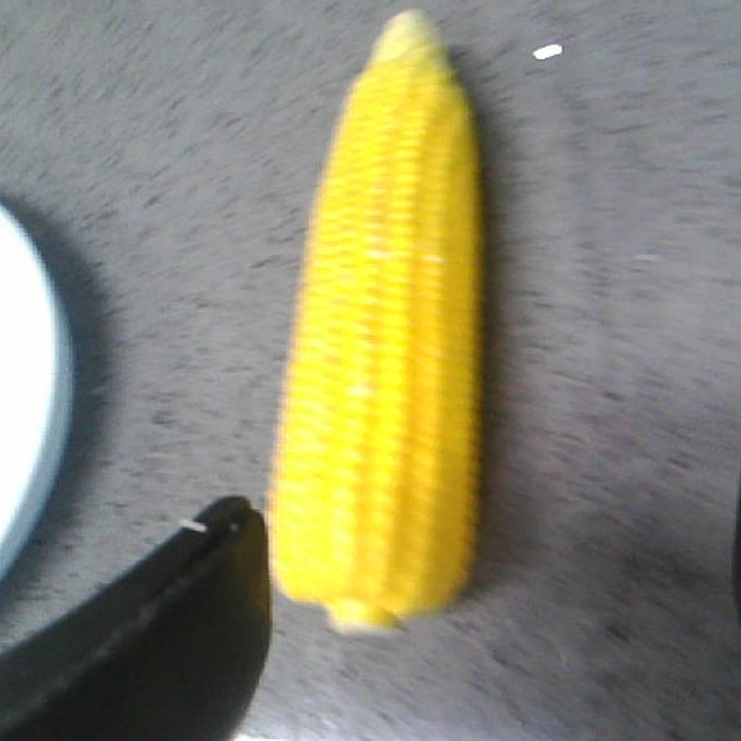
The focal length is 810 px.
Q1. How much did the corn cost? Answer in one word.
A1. Unknown

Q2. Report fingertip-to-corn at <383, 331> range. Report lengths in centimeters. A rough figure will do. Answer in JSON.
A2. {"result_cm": 9}

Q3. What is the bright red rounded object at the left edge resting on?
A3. The rounded object at the left edge is white with a pale bluish rim, not red, and it rests on the dark grey surface.

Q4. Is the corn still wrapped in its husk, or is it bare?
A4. The corn is bare, with its rows of kernels showing.

